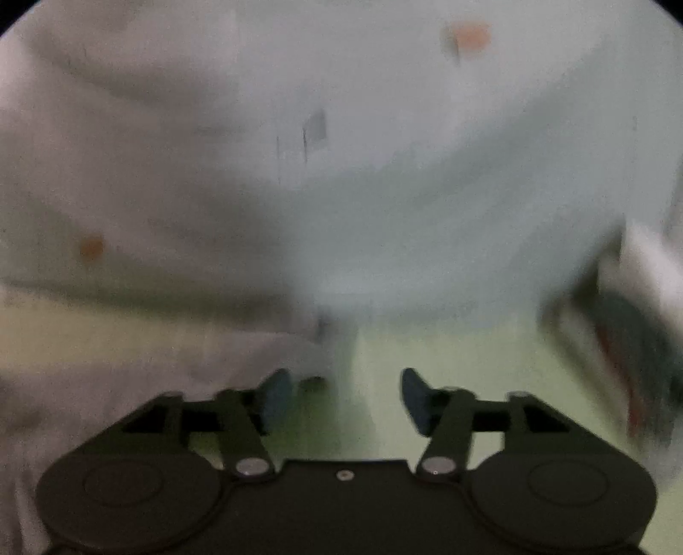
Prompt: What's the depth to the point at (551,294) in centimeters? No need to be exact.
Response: roughly 48 centimetres

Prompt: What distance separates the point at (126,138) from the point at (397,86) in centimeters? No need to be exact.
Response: roughly 27 centimetres

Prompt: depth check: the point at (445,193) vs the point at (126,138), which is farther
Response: the point at (445,193)

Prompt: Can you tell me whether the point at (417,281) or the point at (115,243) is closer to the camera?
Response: the point at (115,243)

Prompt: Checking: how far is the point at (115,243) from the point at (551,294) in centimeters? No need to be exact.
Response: roughly 65 centimetres

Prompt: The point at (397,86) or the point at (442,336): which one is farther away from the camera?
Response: the point at (442,336)

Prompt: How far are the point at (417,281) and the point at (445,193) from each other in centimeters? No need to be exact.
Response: roughly 12 centimetres

